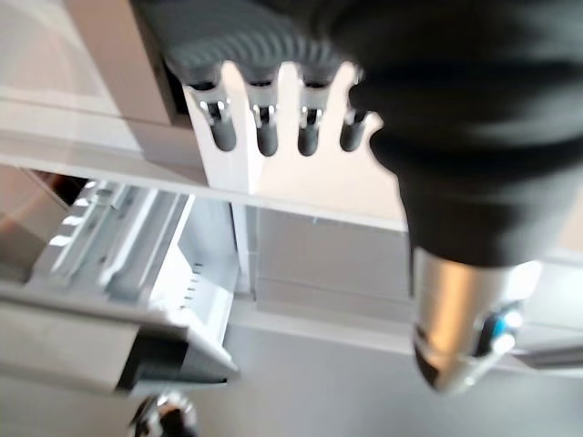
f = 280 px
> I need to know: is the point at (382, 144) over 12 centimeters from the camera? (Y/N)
N
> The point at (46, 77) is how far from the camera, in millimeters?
about 229 millimeters
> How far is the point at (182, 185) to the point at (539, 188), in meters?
about 0.275 meters
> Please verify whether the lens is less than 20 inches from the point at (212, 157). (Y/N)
Y
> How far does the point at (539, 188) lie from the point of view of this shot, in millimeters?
about 56 millimeters
